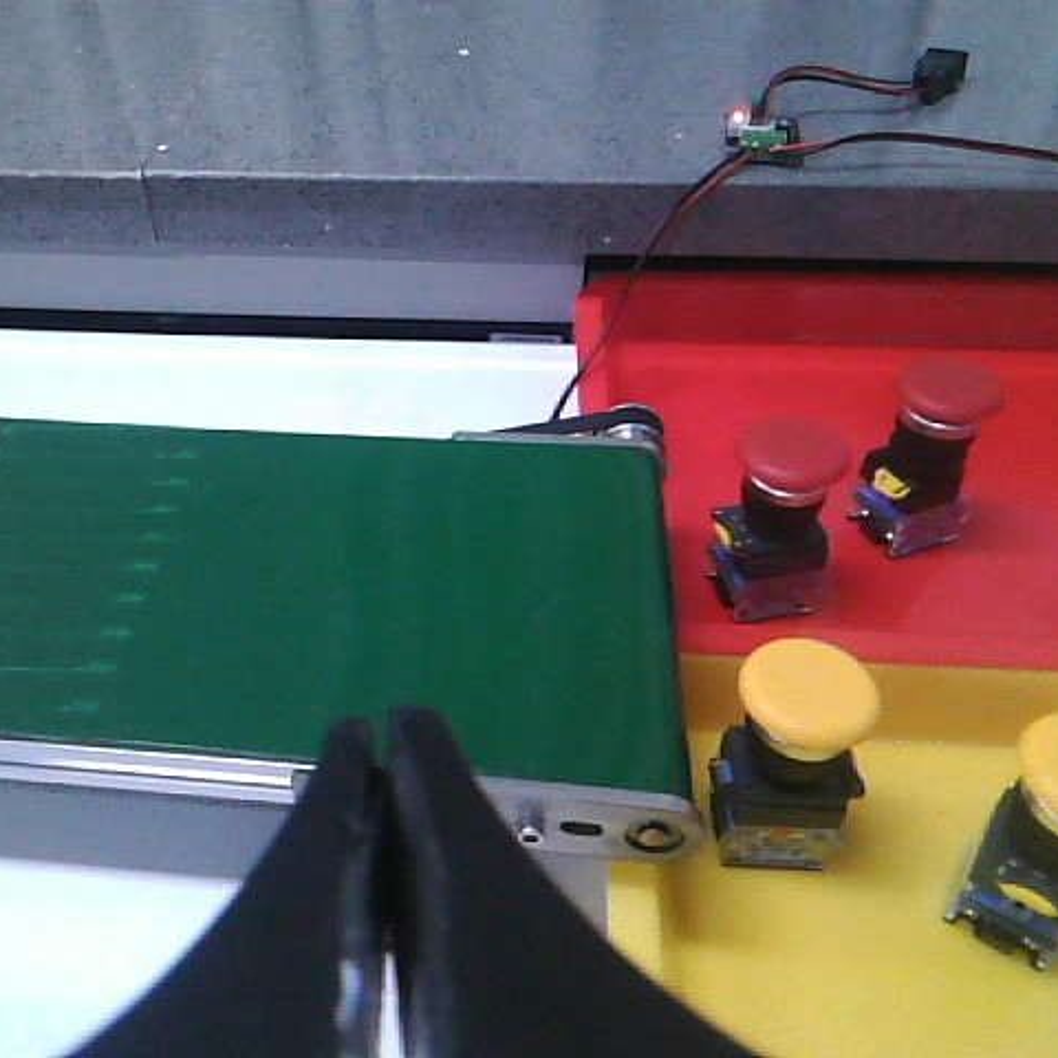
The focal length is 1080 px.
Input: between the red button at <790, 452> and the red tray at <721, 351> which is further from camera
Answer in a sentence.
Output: The red tray is the more distant one.
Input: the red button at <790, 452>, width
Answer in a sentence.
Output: It measures about 3.6 centimetres.
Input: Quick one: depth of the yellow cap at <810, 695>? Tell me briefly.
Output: 31.1 centimetres or so.
